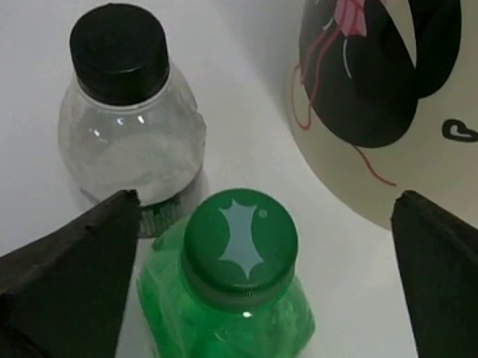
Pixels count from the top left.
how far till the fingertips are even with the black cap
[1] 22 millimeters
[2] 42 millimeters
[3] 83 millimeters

2

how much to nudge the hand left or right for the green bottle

9 millimeters left

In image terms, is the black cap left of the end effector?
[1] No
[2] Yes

2

